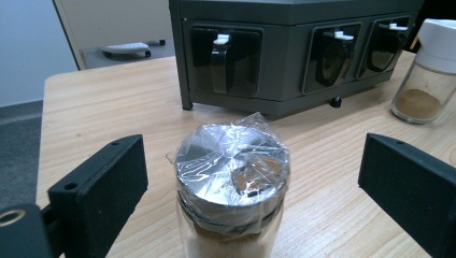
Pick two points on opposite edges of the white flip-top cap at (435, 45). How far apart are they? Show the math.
Physical size ≈ 5.2 cm
Opposite edges: (435, 19), (435, 69)
Size in pixels = 69 - 19 = 50 px
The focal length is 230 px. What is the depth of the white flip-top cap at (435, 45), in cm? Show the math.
Distance from the camera = focal length * physical size / size in pixels = 230 * 5.2 / 50 = 23.9 cm
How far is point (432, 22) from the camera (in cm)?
25.4
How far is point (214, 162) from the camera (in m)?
0.108
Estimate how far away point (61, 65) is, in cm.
137.2
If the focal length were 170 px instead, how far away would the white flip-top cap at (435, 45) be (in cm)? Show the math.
Distance from the camera = focal length * physical size / size in pixels = 170 * 5.2 / 50 = 17.7 cm
